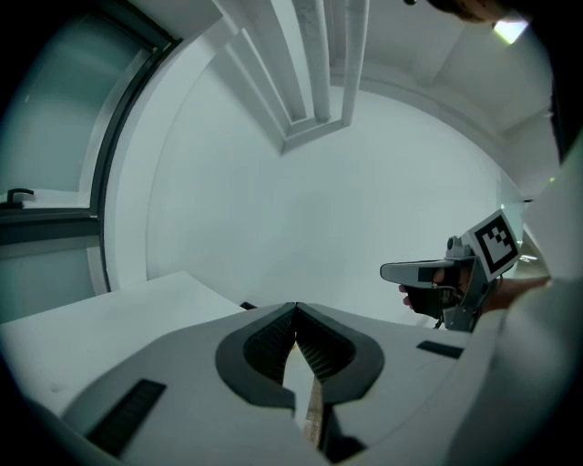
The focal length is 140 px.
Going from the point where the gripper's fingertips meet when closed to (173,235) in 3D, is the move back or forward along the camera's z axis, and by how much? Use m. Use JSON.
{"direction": "forward", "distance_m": 0.340}

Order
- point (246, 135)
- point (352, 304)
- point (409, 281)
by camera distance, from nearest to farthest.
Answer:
point (409, 281) < point (246, 135) < point (352, 304)

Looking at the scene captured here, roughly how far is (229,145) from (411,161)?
1311mm

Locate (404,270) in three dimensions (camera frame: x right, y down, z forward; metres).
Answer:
(0.156, 0.052, 0.157)

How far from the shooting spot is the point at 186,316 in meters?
0.298

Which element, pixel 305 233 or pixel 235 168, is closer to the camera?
pixel 235 168

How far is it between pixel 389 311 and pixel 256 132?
5.640 ft

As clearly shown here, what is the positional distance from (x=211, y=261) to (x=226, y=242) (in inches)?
5.74

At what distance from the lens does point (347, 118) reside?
875mm

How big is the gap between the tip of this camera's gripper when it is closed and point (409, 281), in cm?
15.9

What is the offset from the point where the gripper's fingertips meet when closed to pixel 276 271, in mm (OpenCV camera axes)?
(-154, 289, 1080)

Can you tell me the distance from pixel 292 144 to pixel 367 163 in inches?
25.32

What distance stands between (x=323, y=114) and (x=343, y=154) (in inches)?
15.26

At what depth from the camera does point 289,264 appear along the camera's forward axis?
1.156 metres

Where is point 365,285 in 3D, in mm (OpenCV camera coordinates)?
(599, 430, 1016)

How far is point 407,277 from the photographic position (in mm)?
153

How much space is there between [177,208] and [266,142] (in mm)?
721

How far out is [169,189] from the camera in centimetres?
38.4

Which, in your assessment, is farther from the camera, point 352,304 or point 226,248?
point 352,304

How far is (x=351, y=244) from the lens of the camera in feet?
3.346

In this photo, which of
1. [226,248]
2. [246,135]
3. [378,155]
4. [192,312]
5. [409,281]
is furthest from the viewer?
[378,155]

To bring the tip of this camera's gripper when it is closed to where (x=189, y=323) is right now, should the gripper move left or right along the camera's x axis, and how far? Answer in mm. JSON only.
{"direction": "left", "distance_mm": 289}

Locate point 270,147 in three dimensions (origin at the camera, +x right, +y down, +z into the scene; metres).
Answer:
(-0.168, -0.630, 0.909)

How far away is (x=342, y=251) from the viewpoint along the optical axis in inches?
40.97

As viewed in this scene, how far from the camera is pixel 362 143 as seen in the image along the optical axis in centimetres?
93.0

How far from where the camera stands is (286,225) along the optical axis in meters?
1.133
